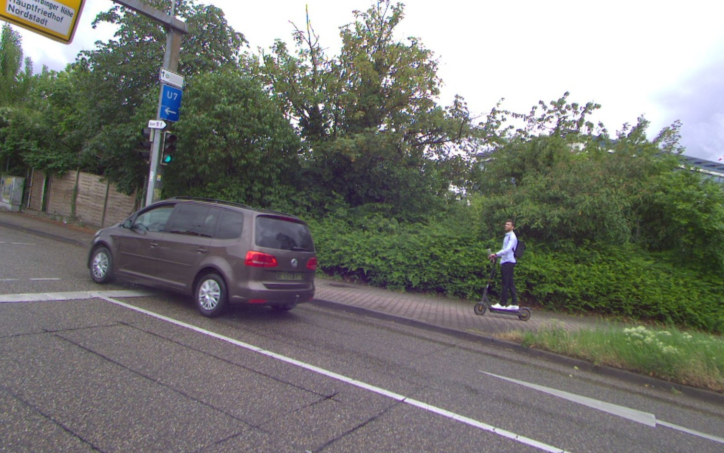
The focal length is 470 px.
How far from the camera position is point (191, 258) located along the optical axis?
7026 mm

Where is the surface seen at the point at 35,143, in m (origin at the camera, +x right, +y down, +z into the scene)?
(-12.74, -3.13, 18.96)

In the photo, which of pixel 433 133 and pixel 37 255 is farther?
pixel 433 133

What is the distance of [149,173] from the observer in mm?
15600

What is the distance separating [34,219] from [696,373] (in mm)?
21157

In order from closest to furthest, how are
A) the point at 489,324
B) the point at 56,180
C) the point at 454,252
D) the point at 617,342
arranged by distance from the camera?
the point at 617,342
the point at 489,324
the point at 454,252
the point at 56,180

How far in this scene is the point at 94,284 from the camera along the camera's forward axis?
8.21m

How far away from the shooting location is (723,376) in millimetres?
6153

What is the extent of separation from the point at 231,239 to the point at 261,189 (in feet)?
20.0

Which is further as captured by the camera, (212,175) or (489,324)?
(212,175)

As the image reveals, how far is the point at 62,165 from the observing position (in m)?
18.5

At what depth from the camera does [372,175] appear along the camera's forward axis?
1659 centimetres

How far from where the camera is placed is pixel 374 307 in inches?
357

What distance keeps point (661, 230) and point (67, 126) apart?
20.3 metres

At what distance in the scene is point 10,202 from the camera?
65.5 feet

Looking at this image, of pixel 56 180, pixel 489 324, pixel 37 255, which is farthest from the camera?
pixel 56 180

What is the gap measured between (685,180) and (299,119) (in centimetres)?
1267

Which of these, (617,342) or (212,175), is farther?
(212,175)

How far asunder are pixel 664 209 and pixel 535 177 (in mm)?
3789

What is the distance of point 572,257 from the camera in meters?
12.2

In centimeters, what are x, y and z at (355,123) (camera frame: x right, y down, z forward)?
(-22, -355, 1696)

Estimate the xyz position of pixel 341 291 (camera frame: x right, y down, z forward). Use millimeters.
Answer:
(-467, 1431, 10858)

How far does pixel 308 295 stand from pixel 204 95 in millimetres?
7829
